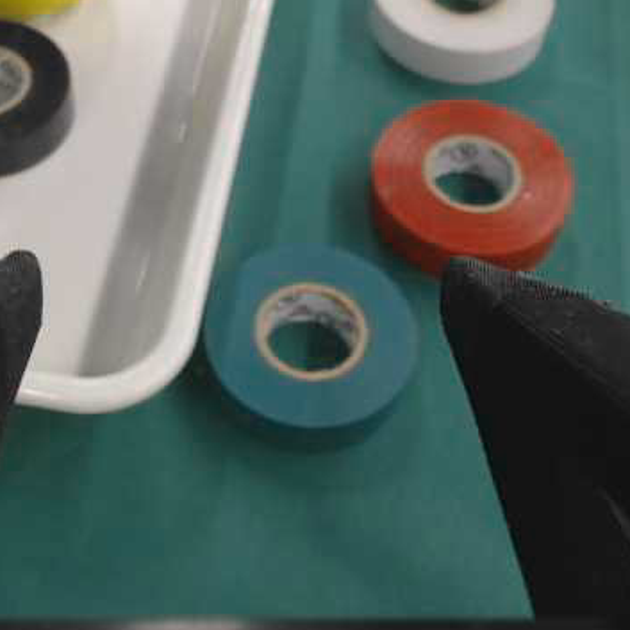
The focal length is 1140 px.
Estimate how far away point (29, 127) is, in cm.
41.3
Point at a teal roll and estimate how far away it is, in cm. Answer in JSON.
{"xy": [331, 288], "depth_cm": 37.9}
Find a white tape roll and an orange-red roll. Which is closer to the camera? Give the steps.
White tape roll: pixel (461, 0), depth ≈ 48.6 cm
Orange-red roll: pixel (450, 136), depth ≈ 42.4 cm
Compare the depths: 42.4 < 48.6
Answer: orange-red roll
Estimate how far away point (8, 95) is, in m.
0.44
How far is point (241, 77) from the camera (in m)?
0.41
